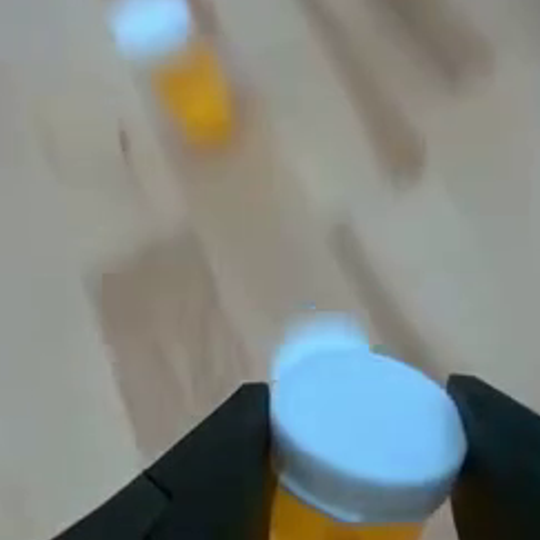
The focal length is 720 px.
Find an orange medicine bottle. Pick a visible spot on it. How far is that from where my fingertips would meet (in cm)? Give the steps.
Where the fingertips would meet: at (353, 414), depth ≈ 11.0 cm
Orange medicine bottle: at (365, 425), depth ≈ 9.1 cm
Forward = object depth − fingertip depth = 9.1 − 11.0 = -1.9 cm
Right of the fingertips ≈ 0.0 cm
Down from the fingertips ≈ -0.2 cm
Straight-line distance = √(forward² + right² + down²) = √((-1.9)² + 0.0² + (-0.2)²) = 1.9 cm
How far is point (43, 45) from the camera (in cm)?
32.5
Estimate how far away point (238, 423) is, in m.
0.089
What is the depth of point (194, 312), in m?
0.259
